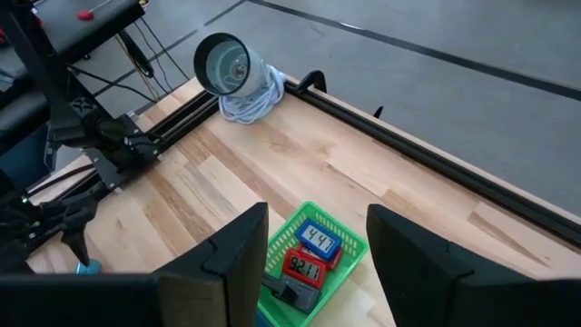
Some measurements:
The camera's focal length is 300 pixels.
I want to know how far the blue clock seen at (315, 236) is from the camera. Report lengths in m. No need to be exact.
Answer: 0.43 meters.
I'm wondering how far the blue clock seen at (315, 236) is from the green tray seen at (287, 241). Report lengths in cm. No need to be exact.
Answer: 4 centimeters.
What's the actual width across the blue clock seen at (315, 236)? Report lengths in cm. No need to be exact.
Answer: 4 centimeters.
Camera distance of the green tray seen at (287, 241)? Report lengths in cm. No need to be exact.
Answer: 44 centimeters.
